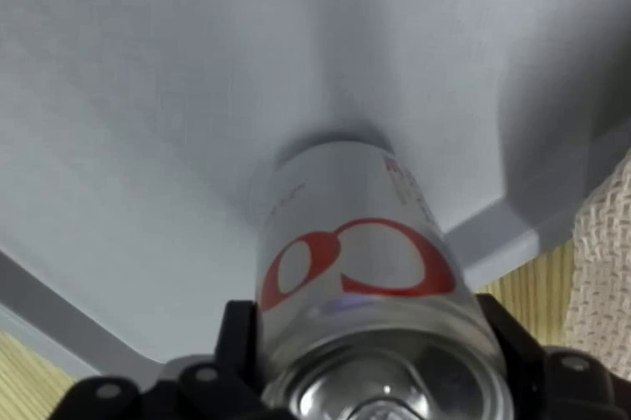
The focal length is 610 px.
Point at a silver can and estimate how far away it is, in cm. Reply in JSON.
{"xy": [384, 362], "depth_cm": 13.0}
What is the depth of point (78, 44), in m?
0.194
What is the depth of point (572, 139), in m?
0.210
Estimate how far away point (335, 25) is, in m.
0.189
